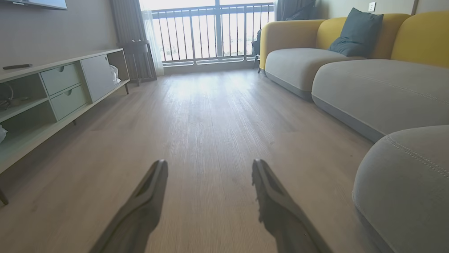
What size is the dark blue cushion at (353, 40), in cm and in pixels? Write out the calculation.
Real size ≈ 35.7 cm
Endpoints: (348, 56), (363, 12)
Apparent size = √((363 − 348)² + (56 − 12)²) = 46 px
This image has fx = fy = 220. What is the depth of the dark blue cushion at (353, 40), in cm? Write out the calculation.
Depth = focal length × real size / apparent size = 220 × 35.7 / 46 = 170.7 cm
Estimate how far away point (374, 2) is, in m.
1.903
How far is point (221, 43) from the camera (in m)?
3.423
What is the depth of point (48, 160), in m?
1.232
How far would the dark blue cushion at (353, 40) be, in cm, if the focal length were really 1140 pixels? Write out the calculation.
Depth = focal length × real size / apparent size = 1140 × 35.7 / 46 = 884.7 cm
